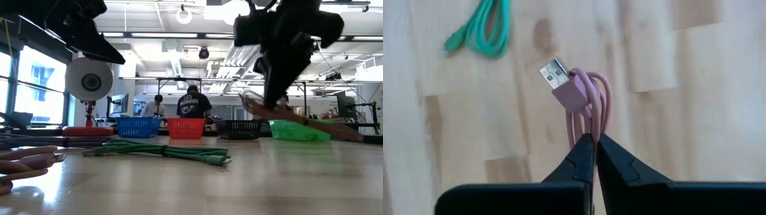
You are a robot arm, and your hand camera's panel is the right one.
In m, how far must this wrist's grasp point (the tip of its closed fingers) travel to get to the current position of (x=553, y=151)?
0.07

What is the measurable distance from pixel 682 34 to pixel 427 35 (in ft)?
0.72

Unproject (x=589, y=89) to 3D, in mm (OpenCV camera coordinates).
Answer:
(6, -9, 101)

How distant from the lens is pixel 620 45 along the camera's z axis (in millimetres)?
166

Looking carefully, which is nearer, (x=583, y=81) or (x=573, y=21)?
(x=583, y=81)

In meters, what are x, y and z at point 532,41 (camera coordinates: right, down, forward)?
(-0.040, -0.057, 0.167)

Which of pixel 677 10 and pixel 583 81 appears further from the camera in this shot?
pixel 677 10

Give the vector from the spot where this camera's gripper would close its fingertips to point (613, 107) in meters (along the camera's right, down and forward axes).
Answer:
(0.020, -0.019, 0.060)

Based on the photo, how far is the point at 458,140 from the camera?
0.564ft

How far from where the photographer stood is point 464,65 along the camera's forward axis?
16.9 centimetres

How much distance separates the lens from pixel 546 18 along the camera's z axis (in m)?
0.17

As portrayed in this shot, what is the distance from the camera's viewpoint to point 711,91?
167 mm

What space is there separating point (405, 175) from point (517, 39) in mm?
159

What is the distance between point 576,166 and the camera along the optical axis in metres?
0.07

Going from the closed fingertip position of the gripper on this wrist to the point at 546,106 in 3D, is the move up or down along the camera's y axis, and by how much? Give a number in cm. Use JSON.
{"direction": "up", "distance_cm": 2.0}

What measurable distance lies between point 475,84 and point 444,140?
0.06m

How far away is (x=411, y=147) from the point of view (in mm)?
173

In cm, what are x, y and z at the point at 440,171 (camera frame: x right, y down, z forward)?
(-12.5, 5.8, 17.3)

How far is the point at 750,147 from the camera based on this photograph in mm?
169

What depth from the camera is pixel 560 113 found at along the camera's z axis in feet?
0.56

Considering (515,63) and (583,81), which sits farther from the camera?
(515,63)

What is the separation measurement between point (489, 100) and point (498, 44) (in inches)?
1.93

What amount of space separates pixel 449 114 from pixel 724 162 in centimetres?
24.7

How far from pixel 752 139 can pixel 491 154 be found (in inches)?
9.12

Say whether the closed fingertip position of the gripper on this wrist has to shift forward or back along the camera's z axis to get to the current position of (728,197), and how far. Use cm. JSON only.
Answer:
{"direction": "back", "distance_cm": 7.3}
